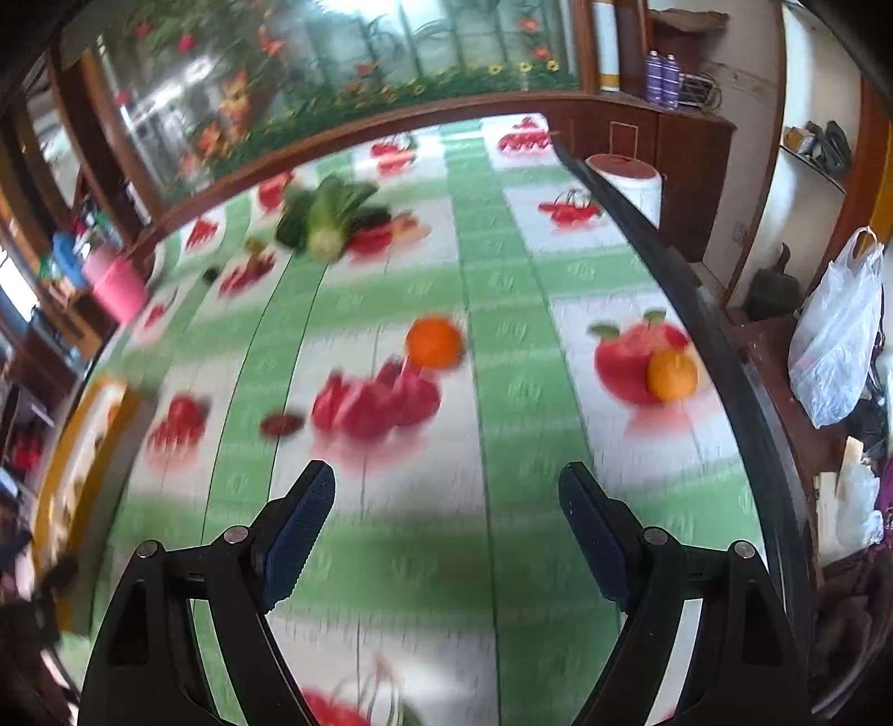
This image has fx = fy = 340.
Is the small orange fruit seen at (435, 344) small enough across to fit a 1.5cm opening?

nope

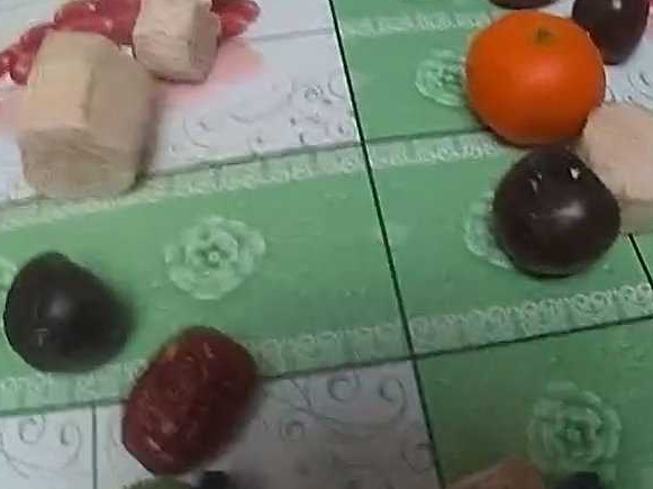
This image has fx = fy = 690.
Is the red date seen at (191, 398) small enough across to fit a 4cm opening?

yep

